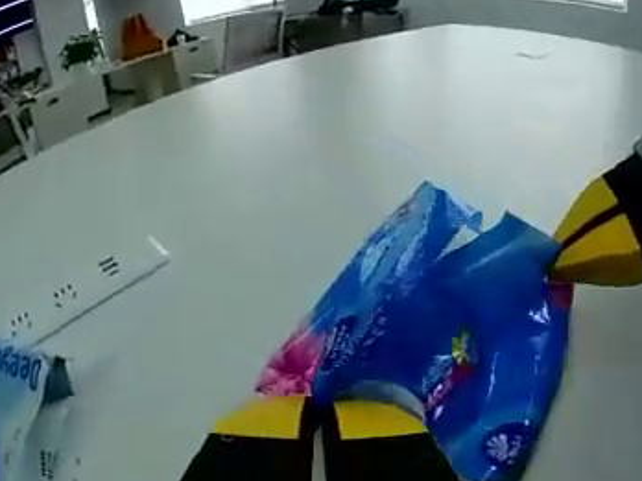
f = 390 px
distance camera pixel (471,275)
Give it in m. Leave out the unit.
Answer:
0.14
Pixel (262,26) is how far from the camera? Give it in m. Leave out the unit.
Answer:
2.06
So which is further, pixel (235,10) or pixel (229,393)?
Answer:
pixel (235,10)
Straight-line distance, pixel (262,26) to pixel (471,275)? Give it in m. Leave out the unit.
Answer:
2.35
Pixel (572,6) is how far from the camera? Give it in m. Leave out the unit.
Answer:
1.32
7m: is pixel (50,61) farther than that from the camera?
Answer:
Nope.
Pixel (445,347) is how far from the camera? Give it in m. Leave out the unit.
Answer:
0.12
